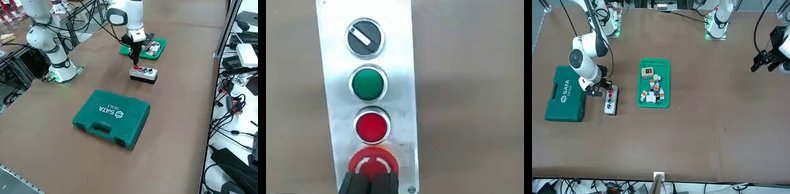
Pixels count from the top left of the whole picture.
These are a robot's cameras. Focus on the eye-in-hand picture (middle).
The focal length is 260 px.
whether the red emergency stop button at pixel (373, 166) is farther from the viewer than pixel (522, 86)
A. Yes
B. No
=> B. No
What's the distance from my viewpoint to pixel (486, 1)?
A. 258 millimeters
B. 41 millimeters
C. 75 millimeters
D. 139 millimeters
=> A. 258 millimeters
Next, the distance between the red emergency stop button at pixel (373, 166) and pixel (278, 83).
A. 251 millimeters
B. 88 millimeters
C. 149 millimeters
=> C. 149 millimeters
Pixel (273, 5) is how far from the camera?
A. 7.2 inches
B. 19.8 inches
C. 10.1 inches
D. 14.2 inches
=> C. 10.1 inches
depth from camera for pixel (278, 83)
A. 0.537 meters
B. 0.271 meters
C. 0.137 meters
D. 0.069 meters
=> B. 0.271 meters
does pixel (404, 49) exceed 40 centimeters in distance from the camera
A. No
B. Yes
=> A. No
